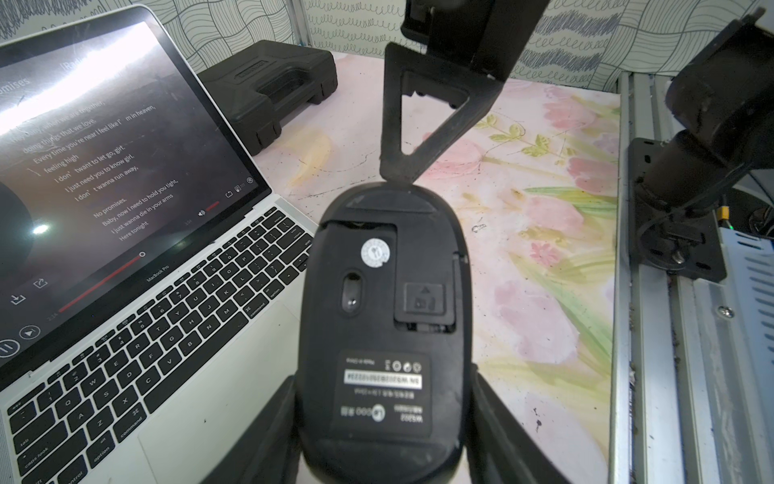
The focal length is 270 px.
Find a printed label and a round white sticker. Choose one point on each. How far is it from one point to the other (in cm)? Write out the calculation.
Printed label: at (383, 379), depth ~ 8.0 cm
Round white sticker: at (374, 252), depth ~ 9.4 cm
Difference in the image plane ~ 3.4 cm
Depth difference = 9.4 - 8.0 = 1.4 cm
Straight-line distance = sqrt(difference in the image plane**2 + depth difference**2) = sqrt(3.4**2 + 1.4**2) = 3.7 cm
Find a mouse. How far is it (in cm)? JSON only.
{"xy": [385, 335], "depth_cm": 8.4}
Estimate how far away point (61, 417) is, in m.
0.220
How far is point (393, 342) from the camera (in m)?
0.083
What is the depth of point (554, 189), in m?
0.338
